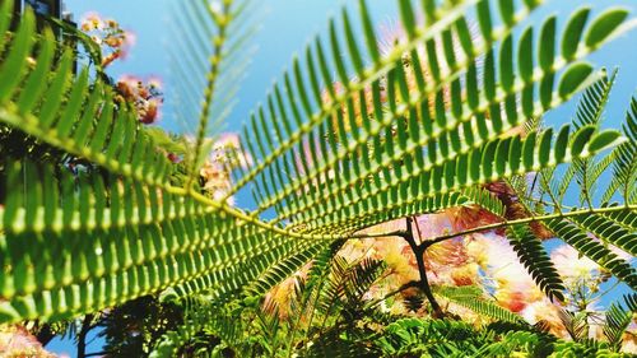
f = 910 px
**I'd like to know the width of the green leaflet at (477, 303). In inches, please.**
0.7

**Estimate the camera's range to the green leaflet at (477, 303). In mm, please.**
802

